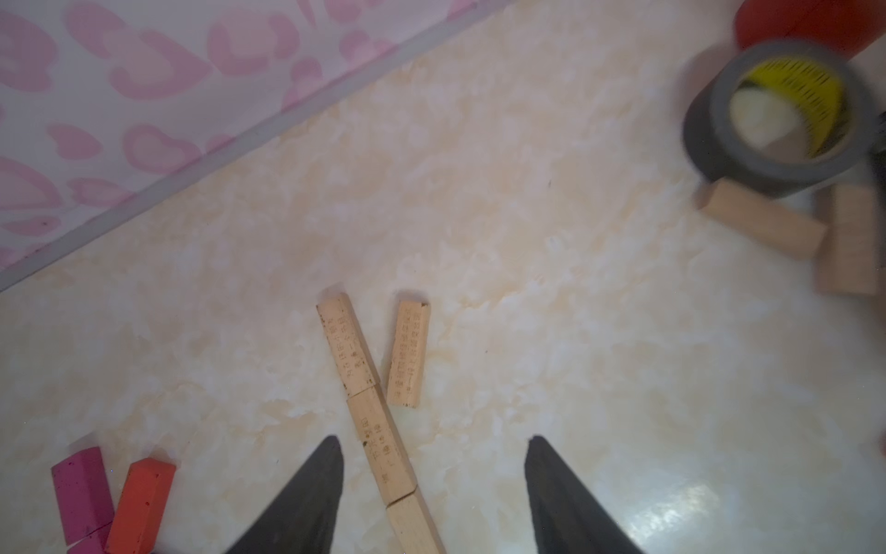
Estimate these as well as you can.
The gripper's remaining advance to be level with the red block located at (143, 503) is 78 mm.
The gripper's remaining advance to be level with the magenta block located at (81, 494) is 85 mm.
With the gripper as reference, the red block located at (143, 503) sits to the left.
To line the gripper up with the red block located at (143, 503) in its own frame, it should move 227 mm to the left and 171 mm down.
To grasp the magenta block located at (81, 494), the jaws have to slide left.
